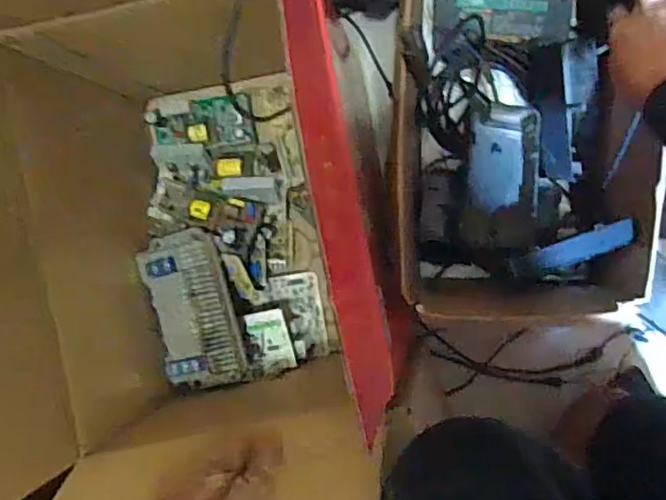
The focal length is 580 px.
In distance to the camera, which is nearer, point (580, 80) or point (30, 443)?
point (30, 443)

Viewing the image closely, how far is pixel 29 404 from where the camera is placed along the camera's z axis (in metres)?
0.515

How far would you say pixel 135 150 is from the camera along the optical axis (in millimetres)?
725

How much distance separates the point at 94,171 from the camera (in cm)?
66.5

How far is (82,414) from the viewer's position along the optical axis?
1.853 ft

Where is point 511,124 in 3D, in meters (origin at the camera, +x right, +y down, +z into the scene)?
(0.207, -0.144, 0.639)

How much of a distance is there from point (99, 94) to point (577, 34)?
0.541m

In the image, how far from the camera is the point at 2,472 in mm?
481

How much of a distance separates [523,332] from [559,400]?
105mm

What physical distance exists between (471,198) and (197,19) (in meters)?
0.392

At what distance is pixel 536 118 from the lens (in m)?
0.619

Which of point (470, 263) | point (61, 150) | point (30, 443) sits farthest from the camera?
point (470, 263)

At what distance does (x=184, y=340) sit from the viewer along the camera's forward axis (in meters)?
0.660

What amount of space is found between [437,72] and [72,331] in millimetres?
481

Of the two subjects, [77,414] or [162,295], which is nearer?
[77,414]

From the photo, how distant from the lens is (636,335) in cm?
71.6

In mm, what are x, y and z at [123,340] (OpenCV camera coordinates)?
(-213, 96, 658)

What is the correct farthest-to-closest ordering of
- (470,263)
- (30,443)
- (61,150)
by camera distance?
(470,263), (61,150), (30,443)

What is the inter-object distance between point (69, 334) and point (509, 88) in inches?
21.84

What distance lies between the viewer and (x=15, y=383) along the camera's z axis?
50.4 cm

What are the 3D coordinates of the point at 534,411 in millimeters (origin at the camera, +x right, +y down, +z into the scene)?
(279, 222, 758)

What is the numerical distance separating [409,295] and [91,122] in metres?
0.381

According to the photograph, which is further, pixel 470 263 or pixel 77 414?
pixel 470 263
